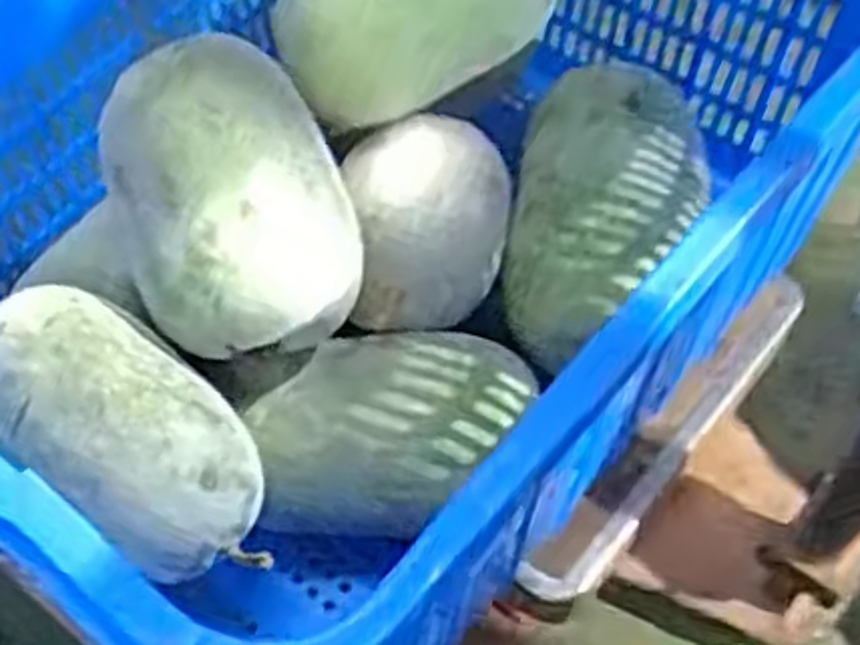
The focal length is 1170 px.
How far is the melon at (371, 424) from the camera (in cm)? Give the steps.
Endpoints: (241, 411), (526, 409)
Real span ~ 16.9 cm
Apparent span = sqrt((526 - 241)**2 + (411 - 409)**2) = 285 px
Depth = focal length * real span / apparent span = 1170 * 16.9 / 285 = 69.4 cm
